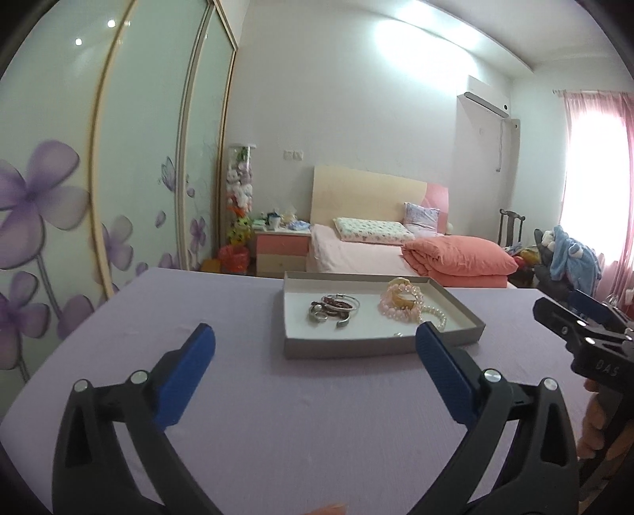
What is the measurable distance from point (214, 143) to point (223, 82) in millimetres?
622

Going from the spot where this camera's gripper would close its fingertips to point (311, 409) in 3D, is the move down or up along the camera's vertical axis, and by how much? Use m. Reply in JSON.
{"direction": "down", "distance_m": 0.124}

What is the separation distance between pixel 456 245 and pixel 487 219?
190.9 cm

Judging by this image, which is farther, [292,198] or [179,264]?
[292,198]

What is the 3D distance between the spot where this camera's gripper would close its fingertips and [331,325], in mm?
256

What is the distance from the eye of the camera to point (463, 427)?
0.185 meters

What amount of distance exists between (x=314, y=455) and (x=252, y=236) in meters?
2.055

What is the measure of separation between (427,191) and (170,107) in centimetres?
239.7

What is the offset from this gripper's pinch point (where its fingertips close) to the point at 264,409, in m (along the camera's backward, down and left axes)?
(-0.083, 0.122, 0.053)

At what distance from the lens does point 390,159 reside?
223.7 centimetres

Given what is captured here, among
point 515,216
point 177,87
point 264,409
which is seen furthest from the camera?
point 515,216

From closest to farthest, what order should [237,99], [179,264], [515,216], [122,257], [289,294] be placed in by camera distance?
[289,294] → [122,257] → [179,264] → [237,99] → [515,216]

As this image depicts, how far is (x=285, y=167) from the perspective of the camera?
217.4 centimetres

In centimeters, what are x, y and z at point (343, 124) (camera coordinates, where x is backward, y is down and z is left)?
(-208.4, -129.0, -26.3)

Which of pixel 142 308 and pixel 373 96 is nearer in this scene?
pixel 142 308

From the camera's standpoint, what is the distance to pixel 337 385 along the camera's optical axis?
0.845 ft

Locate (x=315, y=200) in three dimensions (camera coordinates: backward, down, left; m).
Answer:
(-2.237, -0.542, 0.003)

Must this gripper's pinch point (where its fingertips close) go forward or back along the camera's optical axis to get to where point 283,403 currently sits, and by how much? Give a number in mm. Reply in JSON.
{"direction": "forward", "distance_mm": 94}

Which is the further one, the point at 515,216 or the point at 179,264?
the point at 515,216

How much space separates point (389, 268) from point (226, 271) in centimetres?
128.1

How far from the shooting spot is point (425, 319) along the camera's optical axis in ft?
1.316

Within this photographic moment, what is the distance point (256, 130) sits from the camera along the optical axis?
79.48 inches

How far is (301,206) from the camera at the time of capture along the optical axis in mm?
2314

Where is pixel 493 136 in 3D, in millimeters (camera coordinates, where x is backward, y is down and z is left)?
(-2213, -1575, -2293)

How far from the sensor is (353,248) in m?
1.770

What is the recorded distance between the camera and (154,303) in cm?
36.1

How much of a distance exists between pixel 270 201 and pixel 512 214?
105.73 inches
